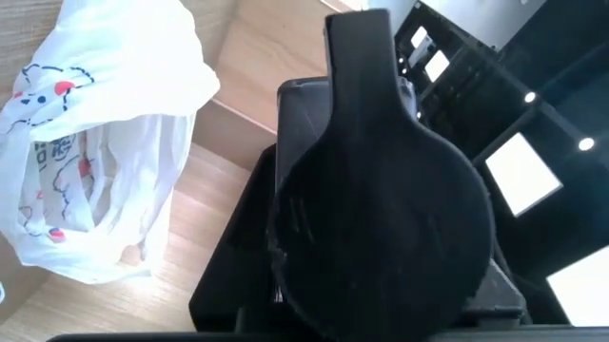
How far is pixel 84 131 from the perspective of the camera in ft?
1.151

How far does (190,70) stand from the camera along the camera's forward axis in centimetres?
29.3

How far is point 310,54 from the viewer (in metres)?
0.688

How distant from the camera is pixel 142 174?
454mm

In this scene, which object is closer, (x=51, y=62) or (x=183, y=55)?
(x=51, y=62)

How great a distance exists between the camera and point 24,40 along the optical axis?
22.4 cm

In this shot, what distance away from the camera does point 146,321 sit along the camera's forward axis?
18.99 inches

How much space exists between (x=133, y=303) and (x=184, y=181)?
11.48 inches

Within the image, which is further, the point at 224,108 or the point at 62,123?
the point at 224,108

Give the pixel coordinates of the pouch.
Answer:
(297, 120)

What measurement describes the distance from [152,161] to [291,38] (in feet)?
1.327

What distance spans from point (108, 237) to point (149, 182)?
0.091m

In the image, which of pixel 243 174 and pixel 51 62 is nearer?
pixel 51 62

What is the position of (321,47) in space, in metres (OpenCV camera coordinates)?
(0.037, -0.267, 0.678)

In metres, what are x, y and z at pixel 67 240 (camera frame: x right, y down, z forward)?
(-0.287, 0.086, 0.372)

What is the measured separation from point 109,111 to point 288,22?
51.2 centimetres

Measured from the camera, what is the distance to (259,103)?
76.1 centimetres

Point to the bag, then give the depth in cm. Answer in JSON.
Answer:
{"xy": [105, 142], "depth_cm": 40.2}

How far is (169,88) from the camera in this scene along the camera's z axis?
0.904ft
